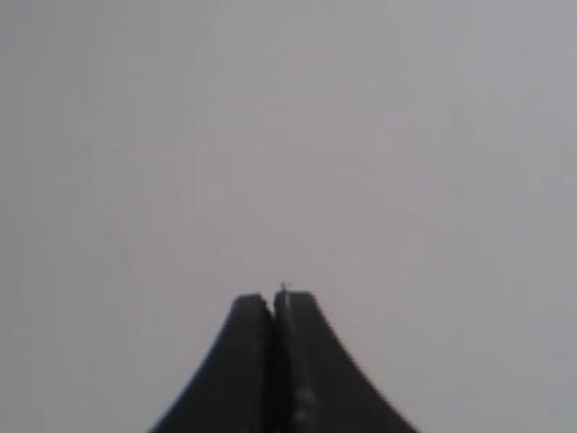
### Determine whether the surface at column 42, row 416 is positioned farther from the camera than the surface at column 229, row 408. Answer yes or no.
Yes.

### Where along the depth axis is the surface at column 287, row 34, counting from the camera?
14.4 inches.

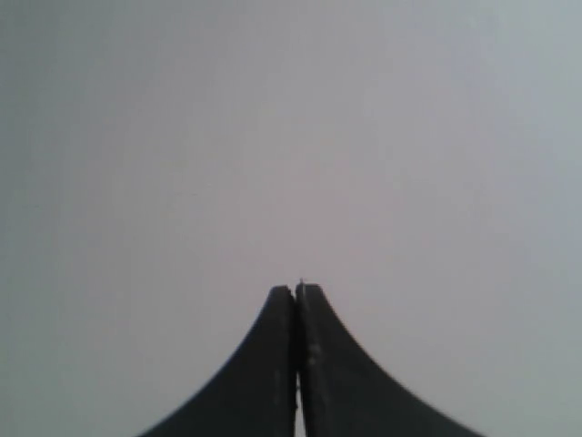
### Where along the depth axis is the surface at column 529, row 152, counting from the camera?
13.7 inches.

